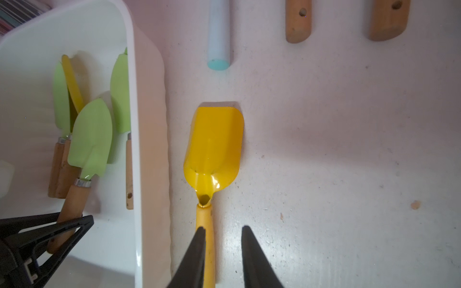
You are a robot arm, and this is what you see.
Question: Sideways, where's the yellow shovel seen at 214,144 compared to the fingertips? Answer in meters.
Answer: 0.011m to the left.

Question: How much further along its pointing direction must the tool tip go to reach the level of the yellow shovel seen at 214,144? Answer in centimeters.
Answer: 9.1cm.

